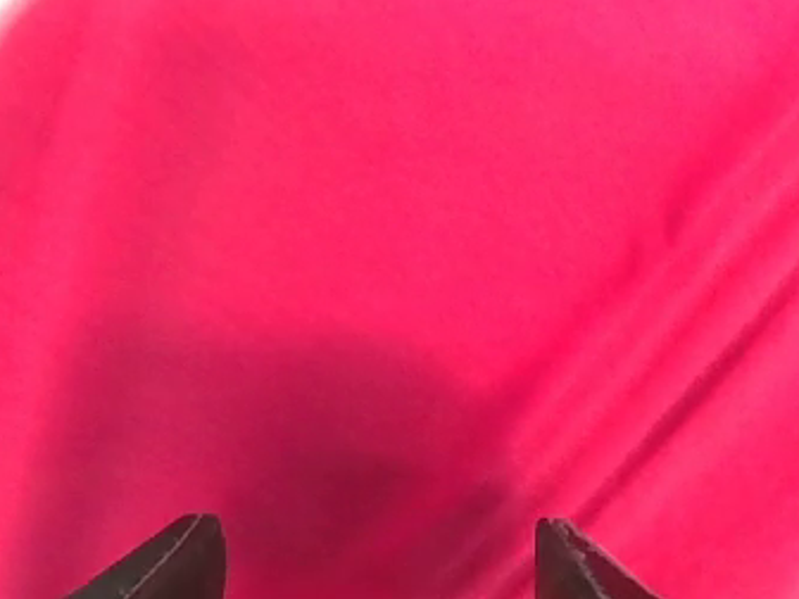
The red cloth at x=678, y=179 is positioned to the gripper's right.
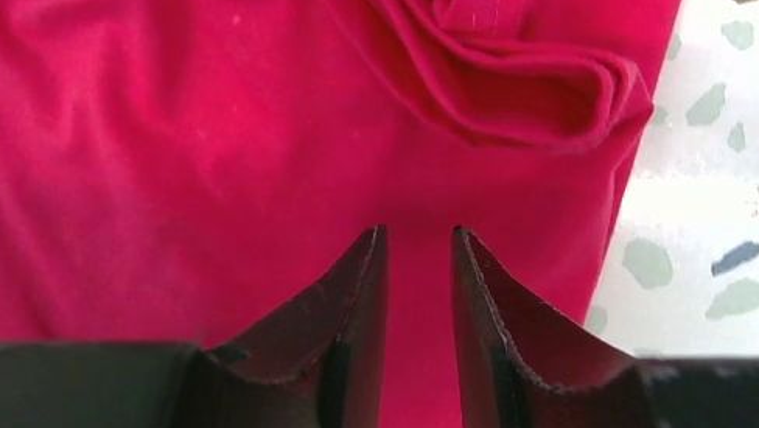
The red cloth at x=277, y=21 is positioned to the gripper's left.
